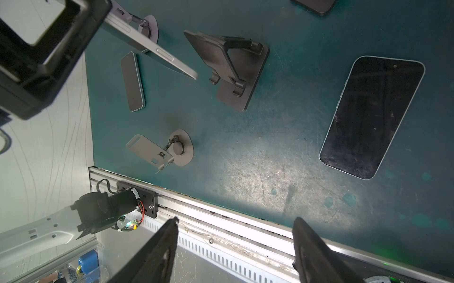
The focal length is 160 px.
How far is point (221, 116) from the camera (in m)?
0.329
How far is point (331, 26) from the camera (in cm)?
22.9
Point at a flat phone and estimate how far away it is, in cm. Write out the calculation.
Position in the image: (132, 82)
Edge pixels: (127, 54), (138, 110)
Size in the image = √((138 - 127)² + (110 - 54)²) = 57 px
Real size ≈ 15.3 cm
Depth = focal length × real size / size in the image = 160 × 15.3 / 57 = 42.9 cm
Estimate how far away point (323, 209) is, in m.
0.253
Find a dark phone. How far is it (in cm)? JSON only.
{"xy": [372, 116], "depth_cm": 21.0}
